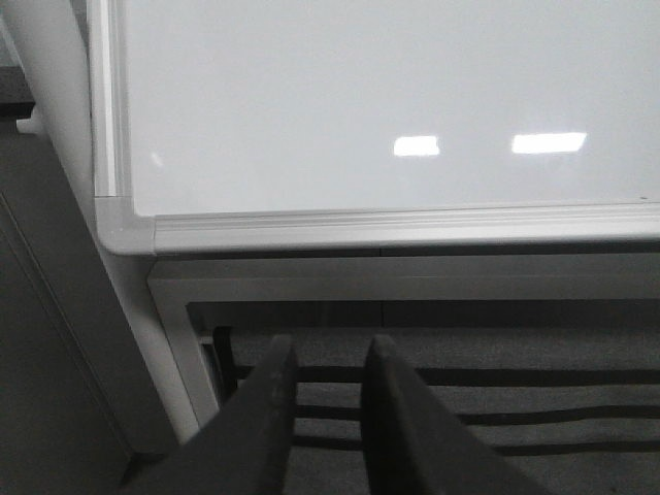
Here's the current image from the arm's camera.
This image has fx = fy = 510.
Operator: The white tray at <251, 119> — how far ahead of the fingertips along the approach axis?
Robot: 16.3 cm
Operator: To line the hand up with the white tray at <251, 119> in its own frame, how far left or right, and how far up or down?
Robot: Left 3.8 cm, then up 3.3 cm
